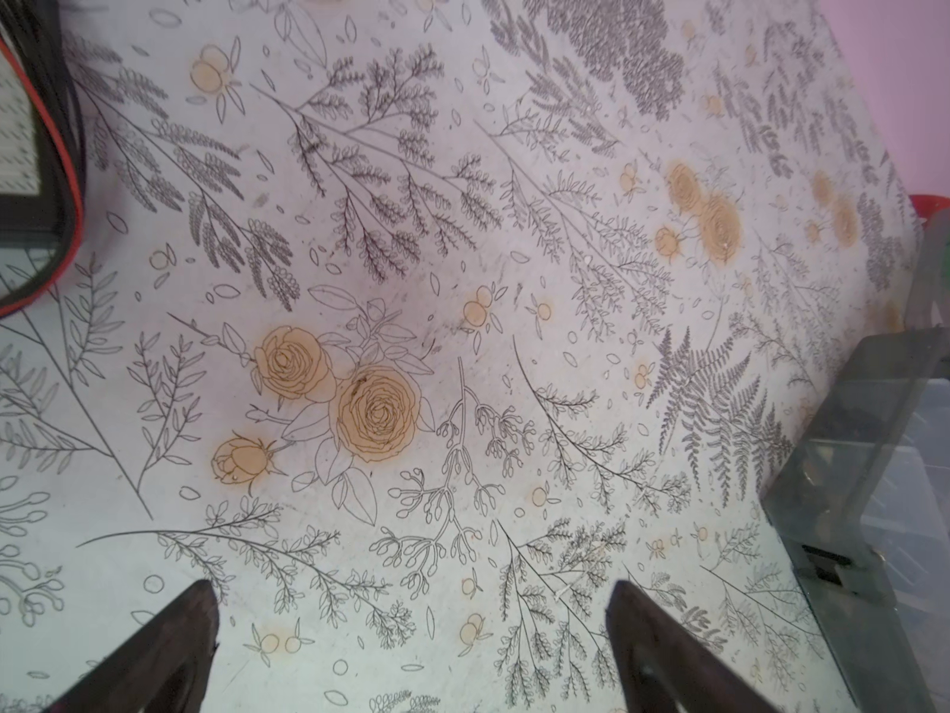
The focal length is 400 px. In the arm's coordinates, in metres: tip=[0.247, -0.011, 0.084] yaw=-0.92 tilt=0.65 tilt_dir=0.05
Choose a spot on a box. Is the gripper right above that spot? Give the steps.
Box: at (872, 494)
Going straight down, the gripper lands at: (337, 516)
Gap right in the picture ~ 0.310 m
Gap up in the picture ~ -0.010 m (measured parallel to the ground, though from here the point appears above the landing spot)
Picture right, in the arm's axes = (cos(yaw), sin(yaw)) = (cos(-0.92), sin(-0.92)) = (0.606, -0.796)
Picture up, in the arm's axes = (-sin(yaw), cos(yaw)) = (0.796, 0.606)
Move = gap right * picture right + gap up * picture up = 0.310 * (0.606, -0.796) + (-0.010) * (0.796, 0.606) = (0.180, -0.253) m
New position = tip + move = (0.247, -0.011) + (0.180, -0.253) = (0.427, -0.264) m
Length of the move = sqrt(0.180**2 + (-0.253)**2) = 0.310 m
Lined up (within 0.02 m)? 0.310 >= 0.02, so no
